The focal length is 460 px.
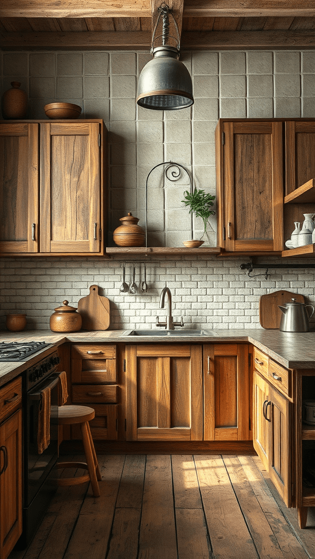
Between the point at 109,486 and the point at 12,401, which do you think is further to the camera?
the point at 109,486

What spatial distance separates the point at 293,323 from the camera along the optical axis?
3586 millimetres

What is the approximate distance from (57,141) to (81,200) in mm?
498

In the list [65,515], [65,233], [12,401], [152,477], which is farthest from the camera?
[65,233]

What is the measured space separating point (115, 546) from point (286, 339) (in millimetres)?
1722

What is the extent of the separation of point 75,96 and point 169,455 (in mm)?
3043

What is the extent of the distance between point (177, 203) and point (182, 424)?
1.82m

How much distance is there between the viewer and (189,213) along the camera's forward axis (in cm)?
395

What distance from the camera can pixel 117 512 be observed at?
253 cm

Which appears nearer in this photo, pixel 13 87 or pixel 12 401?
pixel 12 401

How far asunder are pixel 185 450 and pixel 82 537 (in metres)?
1.29

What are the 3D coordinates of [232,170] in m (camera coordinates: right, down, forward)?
(0.58, -0.85, 3.60)

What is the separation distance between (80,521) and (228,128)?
289 cm

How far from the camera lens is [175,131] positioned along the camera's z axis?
13.0 ft

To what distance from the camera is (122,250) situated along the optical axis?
3633 millimetres

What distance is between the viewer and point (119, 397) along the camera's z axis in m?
3.40

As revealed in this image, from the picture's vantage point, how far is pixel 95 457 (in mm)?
2891

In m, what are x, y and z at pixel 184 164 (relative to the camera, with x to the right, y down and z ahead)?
(0.23, -0.99, 3.97)

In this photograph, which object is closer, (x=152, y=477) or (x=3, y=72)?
(x=152, y=477)

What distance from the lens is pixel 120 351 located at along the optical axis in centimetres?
342

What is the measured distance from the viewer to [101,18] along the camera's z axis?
375 cm

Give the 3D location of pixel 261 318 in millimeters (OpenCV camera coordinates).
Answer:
(873, 329, 3908)

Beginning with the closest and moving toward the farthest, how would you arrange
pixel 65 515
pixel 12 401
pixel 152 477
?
pixel 12 401 < pixel 65 515 < pixel 152 477
